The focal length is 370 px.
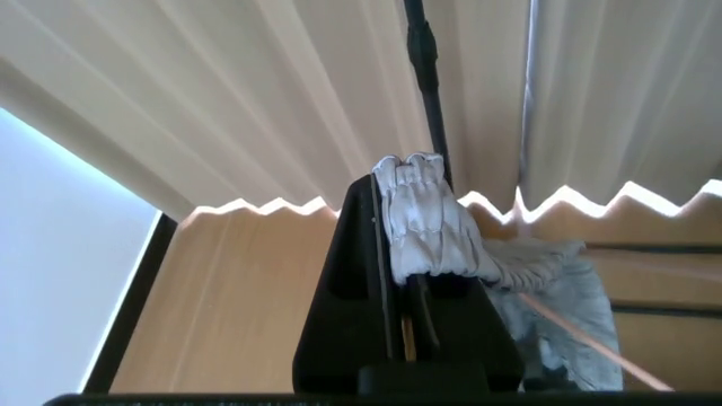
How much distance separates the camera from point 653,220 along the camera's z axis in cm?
99.7

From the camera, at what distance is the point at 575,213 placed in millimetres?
1076

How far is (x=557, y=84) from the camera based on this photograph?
726 millimetres

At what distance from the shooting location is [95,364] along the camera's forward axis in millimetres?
1289

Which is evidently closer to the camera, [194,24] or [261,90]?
[194,24]

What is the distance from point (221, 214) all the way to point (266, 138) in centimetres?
63.5

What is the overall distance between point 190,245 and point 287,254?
1.551 feet

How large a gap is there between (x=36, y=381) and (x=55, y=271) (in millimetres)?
353

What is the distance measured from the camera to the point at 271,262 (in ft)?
4.411

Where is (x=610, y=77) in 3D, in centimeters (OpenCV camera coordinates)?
(49.0, -23.9, 70.1)

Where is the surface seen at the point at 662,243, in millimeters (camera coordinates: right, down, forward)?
(810, 110, 962)

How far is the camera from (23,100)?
100.2cm

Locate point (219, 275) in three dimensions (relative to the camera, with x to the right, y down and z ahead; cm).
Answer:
(-51.7, 28.1, 139.8)

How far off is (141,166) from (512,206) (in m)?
1.278

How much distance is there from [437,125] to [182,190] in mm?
1242

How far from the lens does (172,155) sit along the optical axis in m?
1.240

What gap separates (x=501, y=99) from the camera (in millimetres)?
776

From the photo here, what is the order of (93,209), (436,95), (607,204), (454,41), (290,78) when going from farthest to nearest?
(93,209)
(607,204)
(290,78)
(454,41)
(436,95)

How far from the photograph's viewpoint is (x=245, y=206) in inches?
59.03

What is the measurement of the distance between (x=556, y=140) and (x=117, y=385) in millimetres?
1629

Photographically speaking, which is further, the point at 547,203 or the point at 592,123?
the point at 547,203

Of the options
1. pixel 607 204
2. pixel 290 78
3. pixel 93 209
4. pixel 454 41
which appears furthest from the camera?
pixel 93 209

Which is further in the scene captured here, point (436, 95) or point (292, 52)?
point (292, 52)
